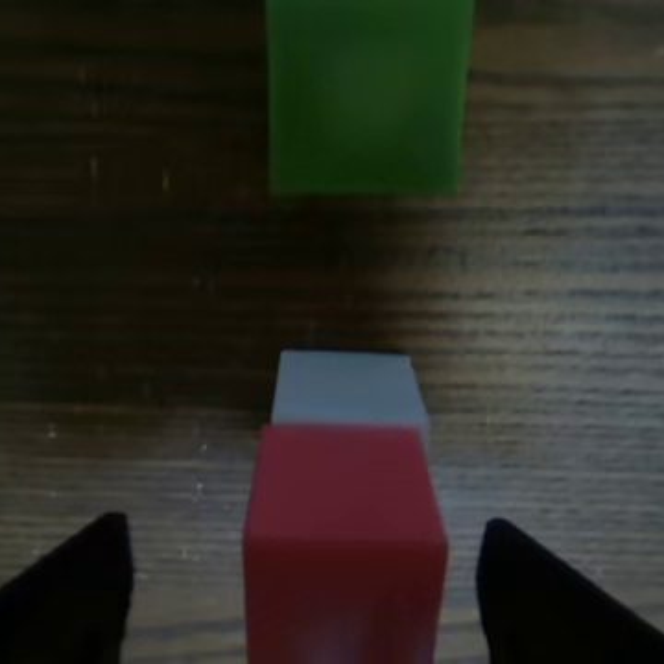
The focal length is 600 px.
Prompt: Q: how far are the fingertips from the pale grey cube seen at <349, 391>?
Response: 2.9 cm

Prompt: What left-right shift would put the TCP in line with the red cube seen at <340, 543>?
Response: right by 0.6 cm

Prompt: Relative move from jaws to the green cube seen at <369, 93>?
Response: right by 0.8 cm / up by 6.8 cm / forward by 1.3 cm

Prompt: vertical offset, wrist-cam image, gripper line to the red cube seen at <340, 543>
Response: up by 2.0 cm

